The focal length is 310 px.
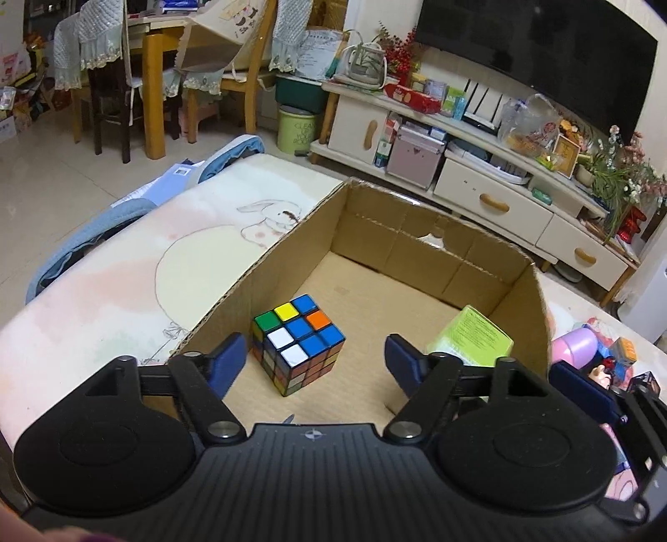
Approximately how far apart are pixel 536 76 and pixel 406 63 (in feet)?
1.987

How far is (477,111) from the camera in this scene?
1172 mm

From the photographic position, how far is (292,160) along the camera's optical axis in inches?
57.52

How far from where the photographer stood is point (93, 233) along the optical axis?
0.311 m

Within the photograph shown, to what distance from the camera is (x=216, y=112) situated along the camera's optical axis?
5.406 feet

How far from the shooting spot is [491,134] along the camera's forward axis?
1083 mm

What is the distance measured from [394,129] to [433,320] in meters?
1.071

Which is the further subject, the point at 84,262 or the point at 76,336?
the point at 84,262

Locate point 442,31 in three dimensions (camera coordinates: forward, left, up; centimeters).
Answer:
(99.7, -55.2, 103.3)

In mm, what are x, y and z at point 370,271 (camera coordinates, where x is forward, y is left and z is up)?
(335, -57, -8)

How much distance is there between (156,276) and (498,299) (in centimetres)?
36.4

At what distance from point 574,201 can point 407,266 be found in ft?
3.754

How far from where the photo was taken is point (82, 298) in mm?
252

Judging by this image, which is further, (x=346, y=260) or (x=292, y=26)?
(x=292, y=26)

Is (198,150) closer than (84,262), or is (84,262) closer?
(84,262)

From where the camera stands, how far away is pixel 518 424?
5.3 centimetres

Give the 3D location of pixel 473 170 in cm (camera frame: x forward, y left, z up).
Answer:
(106.2, -60.8, 36.9)

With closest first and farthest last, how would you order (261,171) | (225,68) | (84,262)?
(84,262) < (261,171) < (225,68)

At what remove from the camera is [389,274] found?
0.329 metres

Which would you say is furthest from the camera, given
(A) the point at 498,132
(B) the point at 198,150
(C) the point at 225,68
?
(B) the point at 198,150

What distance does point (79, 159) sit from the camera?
1285mm

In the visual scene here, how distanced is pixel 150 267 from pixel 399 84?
1.189 meters

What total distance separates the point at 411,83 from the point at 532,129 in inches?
22.12
